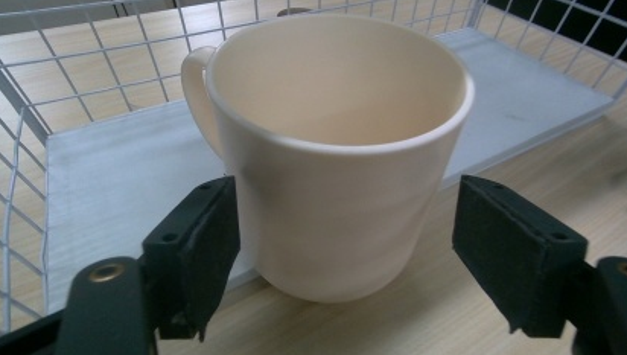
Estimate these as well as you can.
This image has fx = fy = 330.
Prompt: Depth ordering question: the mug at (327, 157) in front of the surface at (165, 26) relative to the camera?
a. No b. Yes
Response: b. Yes

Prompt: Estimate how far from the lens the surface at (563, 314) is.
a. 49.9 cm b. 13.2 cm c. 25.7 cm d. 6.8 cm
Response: d. 6.8 cm

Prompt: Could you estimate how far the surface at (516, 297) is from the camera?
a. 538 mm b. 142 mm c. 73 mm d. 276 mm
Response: c. 73 mm

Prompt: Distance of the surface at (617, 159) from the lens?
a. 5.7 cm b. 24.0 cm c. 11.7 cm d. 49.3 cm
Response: b. 24.0 cm

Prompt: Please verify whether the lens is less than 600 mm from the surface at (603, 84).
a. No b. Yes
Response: b. Yes

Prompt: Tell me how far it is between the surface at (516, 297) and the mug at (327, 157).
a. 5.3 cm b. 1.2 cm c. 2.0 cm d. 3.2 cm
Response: a. 5.3 cm

